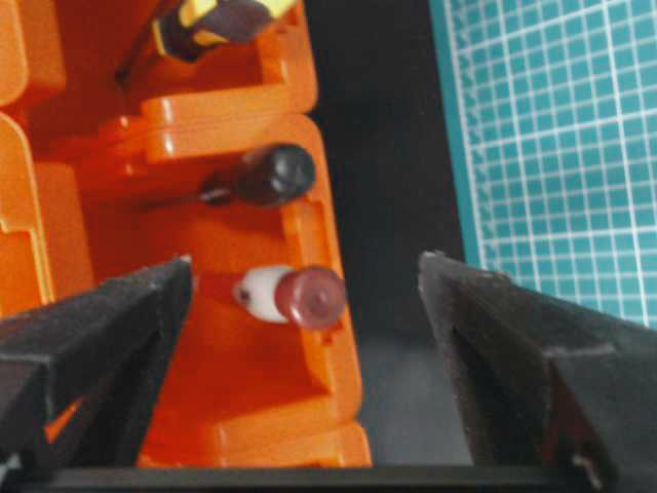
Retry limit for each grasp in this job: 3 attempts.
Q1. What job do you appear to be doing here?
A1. I seem to be reaching for one of the handled tools in the orange trays, perhaps to pick it up.

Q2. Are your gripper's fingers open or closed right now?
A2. They are open.

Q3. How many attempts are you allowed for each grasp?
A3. 3 attempts

Q4. Point column 368, row 143 nearer to the lens than the spot at pixel column 290, row 296?
A4. no

Q5. Report the depth value at point column 507, row 241. Measure in cm.
A5. ~34 cm

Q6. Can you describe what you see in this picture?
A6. Two dark gripper fingers are over a dark surface with orange trays holding tools with black, yellow-and-black, and red-and-white handles, next to a teal mat with a white grid.

